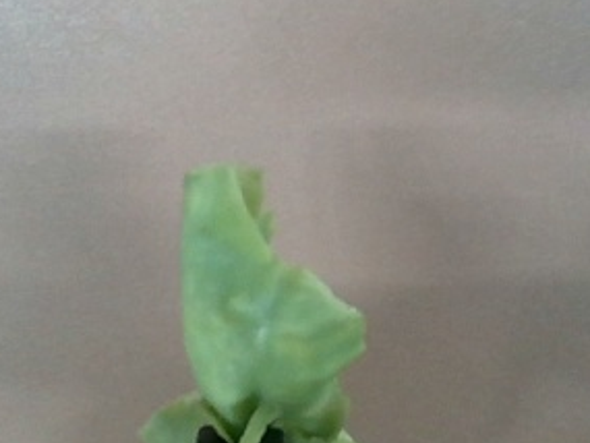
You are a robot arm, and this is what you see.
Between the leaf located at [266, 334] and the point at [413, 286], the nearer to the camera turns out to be the leaf located at [266, 334].
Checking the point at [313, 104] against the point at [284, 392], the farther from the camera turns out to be the point at [313, 104].
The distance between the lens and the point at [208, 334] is 14.8cm.
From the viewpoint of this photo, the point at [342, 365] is 15.0cm away.
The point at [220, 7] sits 22.0cm from the camera.
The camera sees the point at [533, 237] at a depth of 23.4cm.
